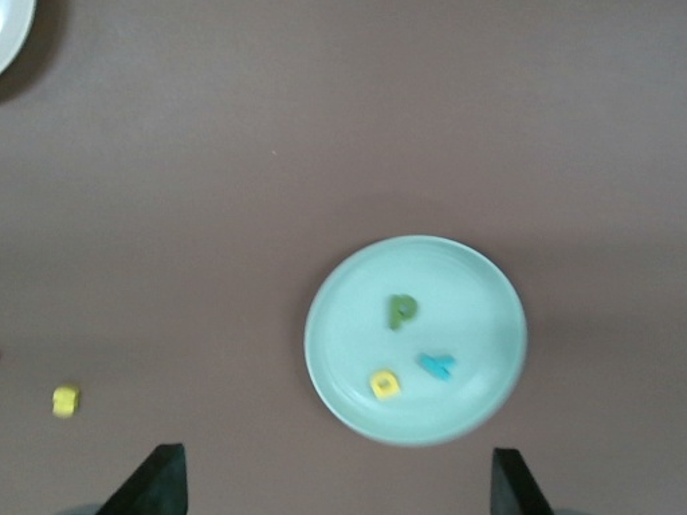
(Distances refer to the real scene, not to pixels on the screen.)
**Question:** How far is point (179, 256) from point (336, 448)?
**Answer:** 24 cm.

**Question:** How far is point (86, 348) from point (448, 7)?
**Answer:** 44 cm.

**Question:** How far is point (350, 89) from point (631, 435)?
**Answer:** 44 cm.

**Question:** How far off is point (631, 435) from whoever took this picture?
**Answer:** 51 cm.

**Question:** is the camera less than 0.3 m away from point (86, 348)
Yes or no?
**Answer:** No.

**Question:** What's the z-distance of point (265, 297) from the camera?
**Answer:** 48 cm.

